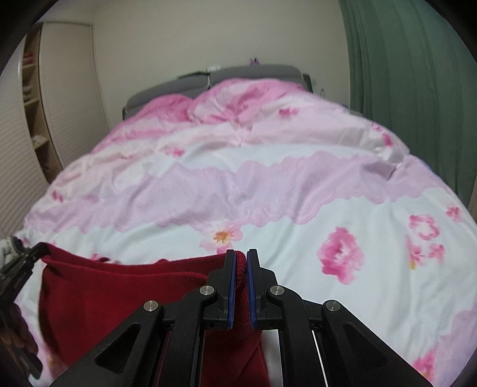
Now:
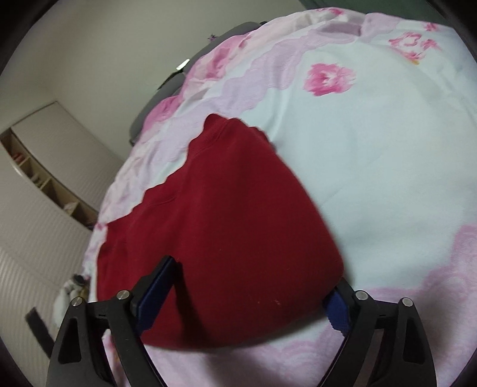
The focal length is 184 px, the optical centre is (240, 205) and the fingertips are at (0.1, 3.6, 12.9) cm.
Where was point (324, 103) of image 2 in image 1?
[325, 286]
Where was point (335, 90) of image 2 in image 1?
[339, 275]
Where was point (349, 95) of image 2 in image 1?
[346, 290]
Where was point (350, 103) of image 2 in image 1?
[341, 299]
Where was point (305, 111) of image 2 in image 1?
[309, 284]
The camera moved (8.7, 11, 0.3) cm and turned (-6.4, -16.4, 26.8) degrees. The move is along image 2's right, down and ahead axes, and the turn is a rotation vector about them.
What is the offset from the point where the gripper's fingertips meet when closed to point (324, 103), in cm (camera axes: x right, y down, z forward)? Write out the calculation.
Same point in image 1: (325, 286)
Lens distortion: too large to triangulate
Depth ≈ 14.5 cm
Right of the camera ≈ 8.1 cm
Down from the camera ≈ -9.9 cm
Offset = (right, down, depth) − fingertips = (8.1, -9.9, 14.5) − (0.1, 3.6, 12.9) = (8.0, -13.5, 1.6) cm
Would closing now pinch that exact spot? no
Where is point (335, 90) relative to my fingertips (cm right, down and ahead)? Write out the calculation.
Same point in image 1: (339, 275)
Lens distortion: large, but it mostly cancels out here
With the camera's turn undone = (339, 275) rotated by (6.4, 16.4, -26.8) degrees = (440, 190)
Disparity in x = 440 − 335 = 105 px
Pixels from centre = 440 − 240 = 200 px
Depth = (focal length × move right − pixels from centre × move ahead) / disparity = (184 × 8.7 − 200 × 0.3) / 105 = (1600.8 − 60) / 105 = 1540.8 / 105 = 14.7 cm
Right of the camera ≈ 10.0 cm
Down from the camera ≈ -12.1 cm
Offset = (right, down, depth) − fingertips = (10.0, -12.1, 14.7) − (0.1, 3.6, 12.9) = (9.9, -15.7, 1.8) cm
Would closing now pinch that exact spot? no
